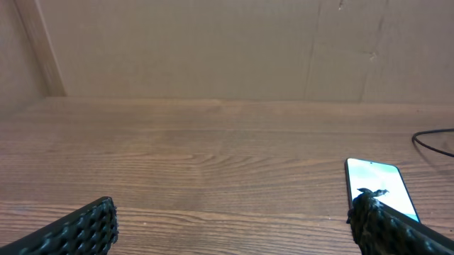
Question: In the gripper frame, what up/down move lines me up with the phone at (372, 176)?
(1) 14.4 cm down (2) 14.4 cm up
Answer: 1

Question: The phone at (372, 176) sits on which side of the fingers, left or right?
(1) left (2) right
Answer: 2

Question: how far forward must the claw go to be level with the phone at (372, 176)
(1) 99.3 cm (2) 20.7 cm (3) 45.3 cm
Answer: 2

